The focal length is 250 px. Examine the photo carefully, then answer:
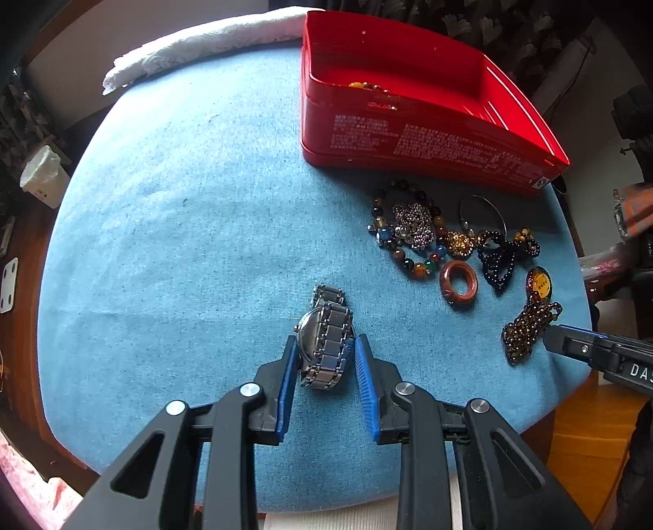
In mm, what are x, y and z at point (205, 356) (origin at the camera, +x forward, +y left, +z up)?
(122, 67, -44)

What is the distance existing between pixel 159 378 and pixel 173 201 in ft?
0.39

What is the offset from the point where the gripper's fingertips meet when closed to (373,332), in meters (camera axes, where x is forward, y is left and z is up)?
(0.006, -0.027, 0.004)

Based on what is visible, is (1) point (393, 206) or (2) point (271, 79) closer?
(1) point (393, 206)

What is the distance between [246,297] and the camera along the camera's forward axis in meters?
0.14

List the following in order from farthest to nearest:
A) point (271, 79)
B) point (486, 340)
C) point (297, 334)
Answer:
point (271, 79)
point (486, 340)
point (297, 334)

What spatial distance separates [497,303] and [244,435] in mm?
176

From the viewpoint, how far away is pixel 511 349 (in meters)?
0.14

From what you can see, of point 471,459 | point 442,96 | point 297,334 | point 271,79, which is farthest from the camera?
point 442,96

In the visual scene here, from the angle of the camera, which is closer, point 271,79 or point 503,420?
point 503,420

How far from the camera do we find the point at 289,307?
13.6 cm

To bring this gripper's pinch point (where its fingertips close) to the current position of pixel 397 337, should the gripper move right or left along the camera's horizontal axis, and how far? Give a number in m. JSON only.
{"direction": "right", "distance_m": 0.041}

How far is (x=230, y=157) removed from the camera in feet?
0.53

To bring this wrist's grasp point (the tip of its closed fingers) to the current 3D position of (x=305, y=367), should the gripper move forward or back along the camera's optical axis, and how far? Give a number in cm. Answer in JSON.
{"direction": "back", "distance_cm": 2.0}

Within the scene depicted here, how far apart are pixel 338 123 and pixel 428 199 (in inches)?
3.30

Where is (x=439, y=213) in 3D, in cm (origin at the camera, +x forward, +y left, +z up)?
(16.1, -8.1, 4.5)

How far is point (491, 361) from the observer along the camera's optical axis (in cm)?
13.8

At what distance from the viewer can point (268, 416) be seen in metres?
0.07

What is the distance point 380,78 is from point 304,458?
14.04 inches

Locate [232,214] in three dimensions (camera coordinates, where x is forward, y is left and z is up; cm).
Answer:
(14.9, 6.0, 4.0)

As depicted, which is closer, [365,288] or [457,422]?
[457,422]

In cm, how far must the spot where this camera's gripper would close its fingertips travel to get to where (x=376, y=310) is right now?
3.4

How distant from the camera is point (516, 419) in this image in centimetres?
12.3

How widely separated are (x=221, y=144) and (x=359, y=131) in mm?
108

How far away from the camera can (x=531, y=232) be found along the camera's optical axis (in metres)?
0.18

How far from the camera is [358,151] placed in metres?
0.15

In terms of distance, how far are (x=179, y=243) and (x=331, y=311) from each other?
105mm
